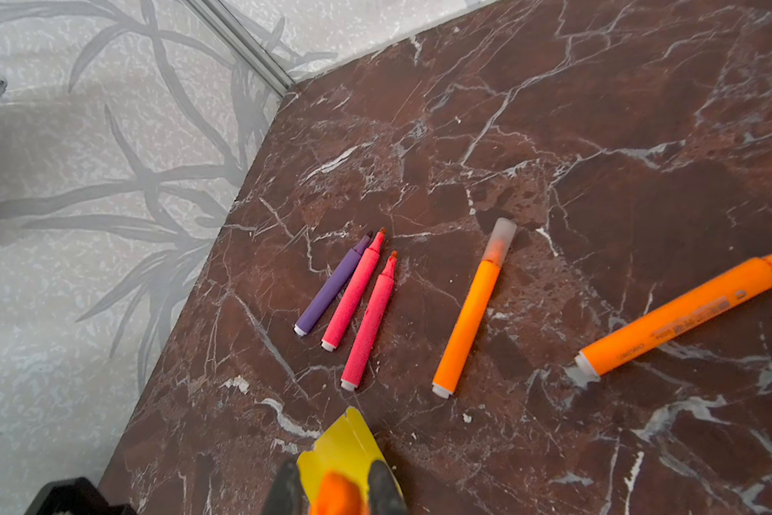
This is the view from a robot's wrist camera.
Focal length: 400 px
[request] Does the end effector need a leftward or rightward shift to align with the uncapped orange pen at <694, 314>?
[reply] right
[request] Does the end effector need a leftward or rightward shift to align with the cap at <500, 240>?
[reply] right
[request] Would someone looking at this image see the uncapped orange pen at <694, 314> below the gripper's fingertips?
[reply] no
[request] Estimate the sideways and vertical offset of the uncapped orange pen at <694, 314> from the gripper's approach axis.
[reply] 19.5 centimeters right and 3.7 centimeters down
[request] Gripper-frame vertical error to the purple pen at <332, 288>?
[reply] 13.0 centimeters down
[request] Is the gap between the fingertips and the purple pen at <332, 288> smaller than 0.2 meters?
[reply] no
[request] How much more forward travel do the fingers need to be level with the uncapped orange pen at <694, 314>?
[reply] 11.1 centimeters
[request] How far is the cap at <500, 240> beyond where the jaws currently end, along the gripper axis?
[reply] 21.3 centimeters
